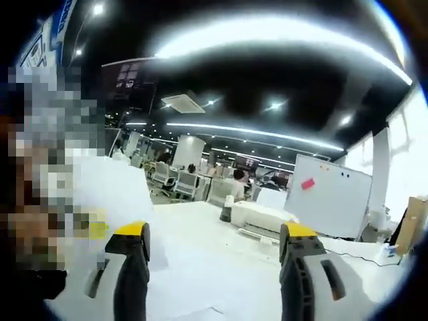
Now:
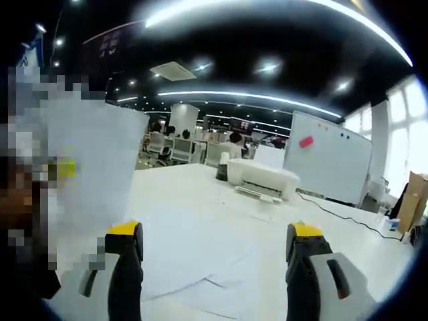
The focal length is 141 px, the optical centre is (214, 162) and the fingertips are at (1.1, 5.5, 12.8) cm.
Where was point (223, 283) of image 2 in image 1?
[224, 310]
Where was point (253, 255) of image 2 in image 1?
[251, 291]
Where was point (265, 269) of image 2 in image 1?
[260, 301]
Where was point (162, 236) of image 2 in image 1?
[172, 272]
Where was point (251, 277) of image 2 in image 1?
[248, 307]
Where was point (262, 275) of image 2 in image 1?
[258, 306]
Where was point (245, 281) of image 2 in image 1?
[244, 311]
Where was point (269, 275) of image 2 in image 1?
[266, 308]
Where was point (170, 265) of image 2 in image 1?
[178, 296]
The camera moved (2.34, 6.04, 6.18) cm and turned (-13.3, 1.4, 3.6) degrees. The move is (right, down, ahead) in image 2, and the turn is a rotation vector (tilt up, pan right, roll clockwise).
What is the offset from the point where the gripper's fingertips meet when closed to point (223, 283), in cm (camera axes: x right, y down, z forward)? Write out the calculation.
In image 1: (224, 310)
Lens distortion: too large to triangulate
Depth by eye ≈ 18.8 cm
Right of the camera ≈ 1.7 cm
Down from the camera ≈ 22.3 cm
From the fingertips = (right, down, depth) − fingertips = (1.7, 22.3, 18.8) − (1.1, 5.5, 12.8) = (0.6, 16.8, 6.0) cm
Would the fingertips close on that exact spot? no
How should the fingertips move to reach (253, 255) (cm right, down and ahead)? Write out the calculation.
In image 1: (251, 291)
Lens distortion: too large to triangulate
Depth by eye ≈ 27.4 cm
Right of the camera ≈ 9.2 cm
Down from the camera ≈ 22.3 cm
From the fingertips = (right, down, depth) − fingertips = (9.2, 22.3, 27.4) − (1.1, 5.5, 12.8) = (8.1, 16.8, 14.6) cm
Would the fingertips close on that exact spot? no
